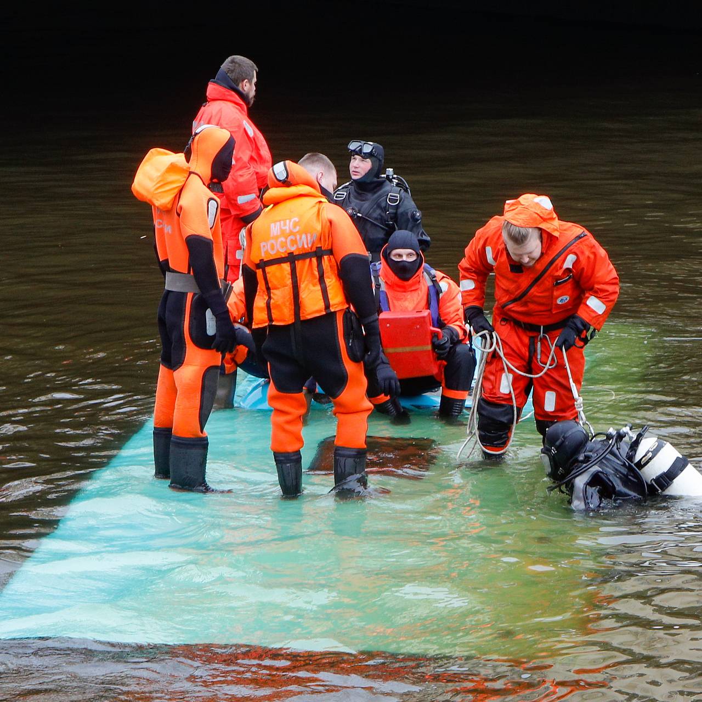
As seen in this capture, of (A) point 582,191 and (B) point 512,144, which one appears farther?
(B) point 512,144

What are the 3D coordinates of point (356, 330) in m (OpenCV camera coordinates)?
(0.02, -0.09, 10.20)

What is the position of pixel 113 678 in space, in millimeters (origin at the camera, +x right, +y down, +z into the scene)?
(-862, 1188, 7855)

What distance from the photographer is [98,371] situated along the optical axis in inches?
611

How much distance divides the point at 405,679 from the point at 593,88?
38090mm

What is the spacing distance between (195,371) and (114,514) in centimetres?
81

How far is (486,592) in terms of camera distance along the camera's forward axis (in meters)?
8.79

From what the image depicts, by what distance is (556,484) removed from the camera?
10.2m

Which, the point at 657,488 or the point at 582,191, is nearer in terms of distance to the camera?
the point at 657,488

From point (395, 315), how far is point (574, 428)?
291 cm

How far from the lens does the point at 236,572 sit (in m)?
9.33

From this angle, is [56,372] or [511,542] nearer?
[511,542]

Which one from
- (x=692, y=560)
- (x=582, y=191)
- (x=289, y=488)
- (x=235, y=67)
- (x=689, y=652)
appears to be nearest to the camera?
(x=689, y=652)

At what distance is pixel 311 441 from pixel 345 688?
17.9 feet

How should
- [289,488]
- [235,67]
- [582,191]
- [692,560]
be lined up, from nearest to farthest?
[692,560], [289,488], [235,67], [582,191]

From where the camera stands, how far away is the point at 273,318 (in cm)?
1012

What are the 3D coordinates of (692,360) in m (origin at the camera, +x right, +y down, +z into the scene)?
(2.41, 0.07, 15.23)

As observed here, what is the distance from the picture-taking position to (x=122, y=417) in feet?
45.4

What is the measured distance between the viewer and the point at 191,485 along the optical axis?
35.9 feet

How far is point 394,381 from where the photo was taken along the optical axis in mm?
11414

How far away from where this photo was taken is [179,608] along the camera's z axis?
8.78 metres

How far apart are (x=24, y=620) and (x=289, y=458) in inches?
87.0

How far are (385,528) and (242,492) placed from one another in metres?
1.34
